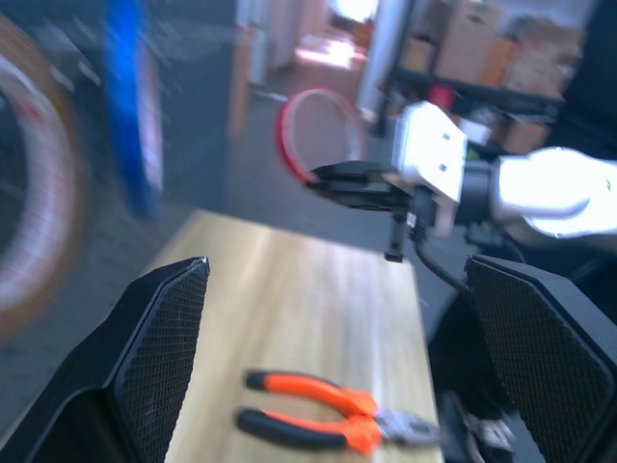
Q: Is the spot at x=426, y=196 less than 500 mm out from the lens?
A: Yes
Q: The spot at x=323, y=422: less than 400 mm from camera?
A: Yes
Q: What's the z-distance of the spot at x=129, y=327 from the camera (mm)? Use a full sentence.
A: The spot at x=129, y=327 appears at a camera distance of 65 mm.
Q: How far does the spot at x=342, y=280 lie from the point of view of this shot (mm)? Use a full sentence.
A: In camera coordinates, the spot at x=342, y=280 has a depth of 447 mm.
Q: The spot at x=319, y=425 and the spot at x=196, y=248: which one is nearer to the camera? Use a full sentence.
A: Of the spot at x=319, y=425 and the spot at x=196, y=248, the shallower in depth is the spot at x=319, y=425.
